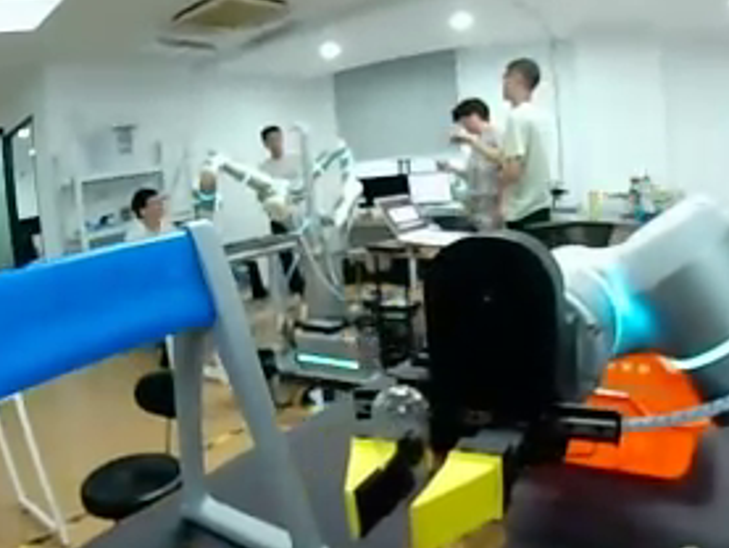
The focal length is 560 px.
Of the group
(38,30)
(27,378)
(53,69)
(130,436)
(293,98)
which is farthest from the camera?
(293,98)

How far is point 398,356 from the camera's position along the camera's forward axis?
298.7cm

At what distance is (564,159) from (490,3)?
172.2 cm

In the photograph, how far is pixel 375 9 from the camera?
4176 mm

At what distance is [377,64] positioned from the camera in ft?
20.248

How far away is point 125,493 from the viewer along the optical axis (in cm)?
127.7

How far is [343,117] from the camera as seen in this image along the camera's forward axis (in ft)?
21.534

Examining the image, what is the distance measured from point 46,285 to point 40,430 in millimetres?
3046

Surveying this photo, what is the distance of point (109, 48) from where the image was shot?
13.931 ft

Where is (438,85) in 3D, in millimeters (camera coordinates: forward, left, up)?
(5815, -760, 2067)

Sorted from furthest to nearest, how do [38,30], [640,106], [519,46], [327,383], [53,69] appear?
[519,46] → [640,106] → [53,69] → [38,30] → [327,383]

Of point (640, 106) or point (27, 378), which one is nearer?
point (27, 378)

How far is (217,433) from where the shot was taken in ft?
8.172

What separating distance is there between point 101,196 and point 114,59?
1314mm

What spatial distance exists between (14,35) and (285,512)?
4.368m

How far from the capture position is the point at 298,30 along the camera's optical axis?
453.4cm

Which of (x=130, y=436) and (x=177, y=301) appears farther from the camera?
(x=130, y=436)

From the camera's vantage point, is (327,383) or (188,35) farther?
(188,35)

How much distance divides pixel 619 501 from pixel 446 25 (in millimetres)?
4996

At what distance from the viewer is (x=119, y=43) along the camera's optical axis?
419.3 cm

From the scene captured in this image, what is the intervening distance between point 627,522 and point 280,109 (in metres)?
6.187

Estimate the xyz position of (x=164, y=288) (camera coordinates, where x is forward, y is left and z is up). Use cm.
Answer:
(36.0, 13.4, -0.6)

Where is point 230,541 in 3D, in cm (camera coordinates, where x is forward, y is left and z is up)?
(44.0, 12.2, -22.9)
